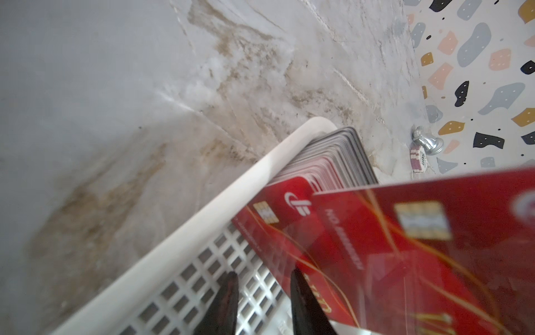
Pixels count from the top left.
Query: Cropping away the half of the image with the lifted card at [434, 246], which half would be kept, left or right?
Result: left
Query: Judging sizes from this photo as if everything were the same distance away, would you underestimate or overestimate the size of the lifted card at [434, 246] relative to the poker chip at [418, 159]?
Result: overestimate
Query: Stretching a string straight from the camera to each, which of the lifted card at [434, 246] or the poker chip at [418, 159] needs less string?
Result: the lifted card
